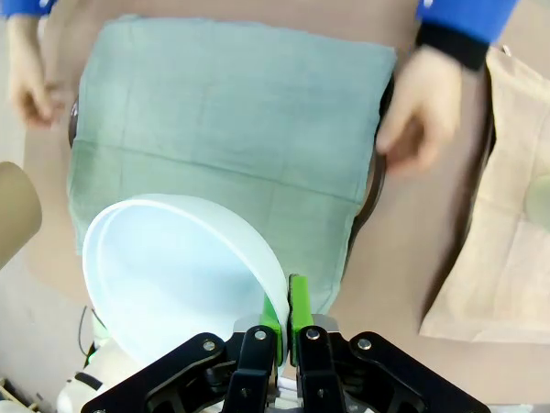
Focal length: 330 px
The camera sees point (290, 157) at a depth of 15 in.
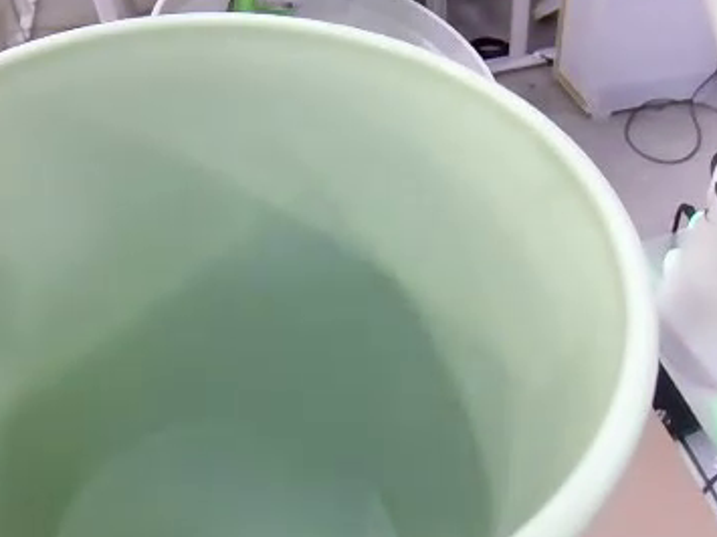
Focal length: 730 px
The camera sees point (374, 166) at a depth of 4 in.
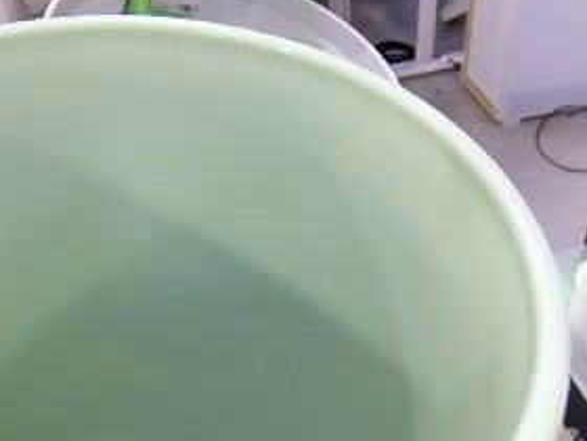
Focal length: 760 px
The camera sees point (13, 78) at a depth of 4 in.
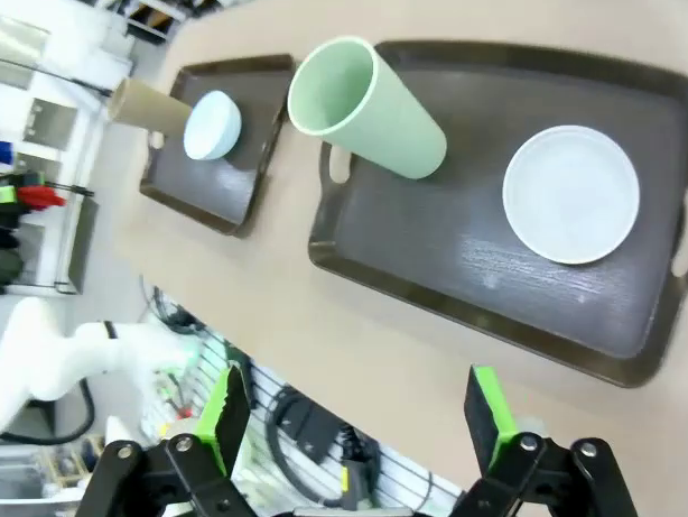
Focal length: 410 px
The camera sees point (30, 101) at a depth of 105 in.
